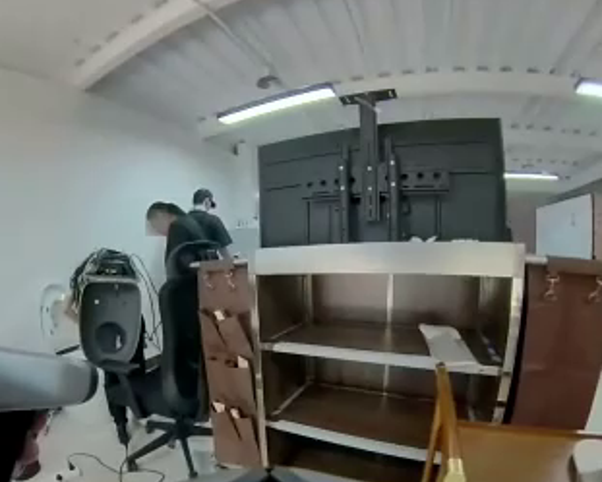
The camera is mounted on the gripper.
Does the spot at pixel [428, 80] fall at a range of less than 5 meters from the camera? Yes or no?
yes

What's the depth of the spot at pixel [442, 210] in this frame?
approx. 1.27 meters

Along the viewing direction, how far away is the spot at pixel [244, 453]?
approx. 0.95 meters

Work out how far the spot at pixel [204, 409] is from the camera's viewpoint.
approx. 1.10 meters

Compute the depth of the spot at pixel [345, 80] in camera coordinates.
approx. 3.12 meters

